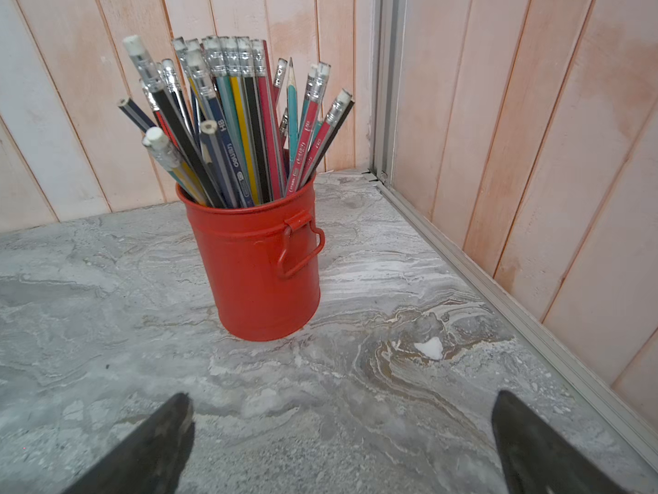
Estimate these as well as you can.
Verify: point (615, 19) has smaller depth from the camera than point (536, 56).
yes
What is the distance between the camera and point (257, 470)? Give it in cm.
19
Point (608, 159) is how far from the camera? Give it in cm.
22
How far back is point (7, 76) relative to point (524, 248), as seen by the camera? Give it in cm.
5
From the camera, how far is point (218, 322)? Give it in cm.
27
